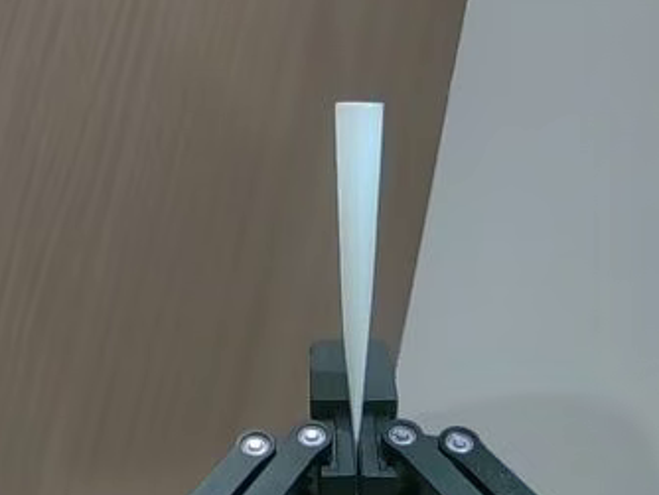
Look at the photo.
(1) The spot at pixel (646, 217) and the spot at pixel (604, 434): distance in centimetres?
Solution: 17.6 cm
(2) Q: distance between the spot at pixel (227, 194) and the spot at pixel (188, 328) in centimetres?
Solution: 7.8 cm
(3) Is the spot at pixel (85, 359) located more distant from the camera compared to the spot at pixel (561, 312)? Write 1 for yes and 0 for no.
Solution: 0
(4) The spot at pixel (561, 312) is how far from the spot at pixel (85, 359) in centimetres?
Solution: 41.8 cm
